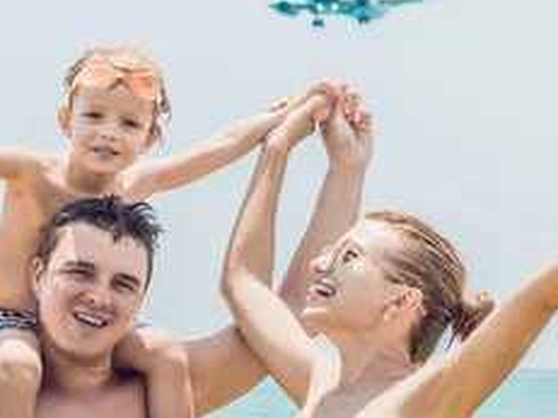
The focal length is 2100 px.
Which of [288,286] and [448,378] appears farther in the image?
[288,286]

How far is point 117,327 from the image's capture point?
6.59m

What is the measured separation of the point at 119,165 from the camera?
7010mm

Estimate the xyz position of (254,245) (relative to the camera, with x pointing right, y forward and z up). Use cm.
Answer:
(-8, 719, -12)

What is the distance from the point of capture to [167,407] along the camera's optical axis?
6756 millimetres

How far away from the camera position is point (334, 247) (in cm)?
670

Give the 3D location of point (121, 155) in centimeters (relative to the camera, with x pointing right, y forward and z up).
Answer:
(-52, 698, 18)

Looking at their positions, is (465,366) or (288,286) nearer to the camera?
(465,366)

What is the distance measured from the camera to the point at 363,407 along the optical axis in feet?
21.4

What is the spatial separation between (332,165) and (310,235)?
0.26 meters

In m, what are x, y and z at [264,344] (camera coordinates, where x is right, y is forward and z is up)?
(-0.05, 7.07, -0.46)

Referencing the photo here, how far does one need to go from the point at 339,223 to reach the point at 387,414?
116cm

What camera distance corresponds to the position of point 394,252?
6.59 meters

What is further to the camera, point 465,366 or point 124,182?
point 124,182

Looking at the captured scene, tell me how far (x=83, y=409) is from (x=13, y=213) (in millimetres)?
815

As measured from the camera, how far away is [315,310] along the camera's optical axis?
6.61 meters

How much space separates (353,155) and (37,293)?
4.26 ft

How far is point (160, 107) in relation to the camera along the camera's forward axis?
7093 mm

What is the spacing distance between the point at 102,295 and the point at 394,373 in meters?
0.97

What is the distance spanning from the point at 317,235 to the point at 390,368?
2.76 ft

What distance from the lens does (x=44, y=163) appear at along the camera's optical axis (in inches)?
283
